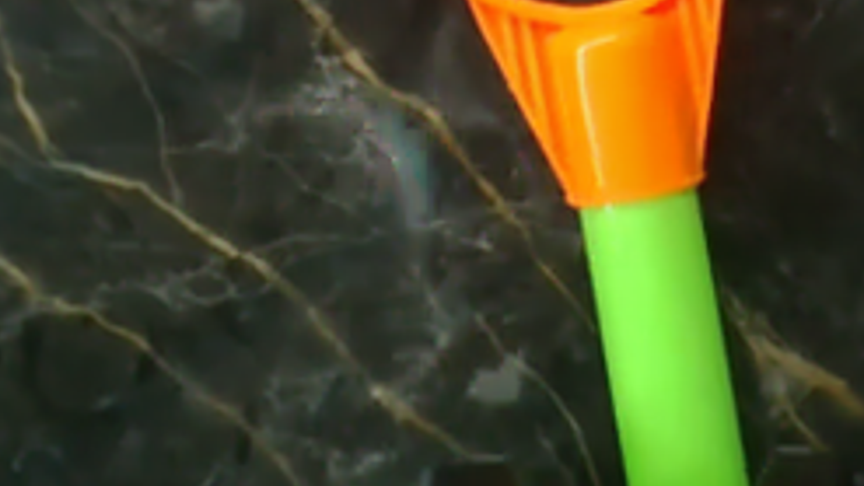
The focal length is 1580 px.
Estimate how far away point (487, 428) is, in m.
0.271
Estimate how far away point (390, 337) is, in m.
0.270
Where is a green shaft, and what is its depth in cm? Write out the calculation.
Position in the image: (669, 386)
Edges: (611, 382), (725, 362)
Span in pixels = sqrt((725 - 611)^2 + (382 - 362)^2) = 116 px
True span: about 1.8 cm
Distance from the camera = focal length * true span / span in pixels = 1580 * 1.8 / 116 = 24.5 cm
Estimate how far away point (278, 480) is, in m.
0.271
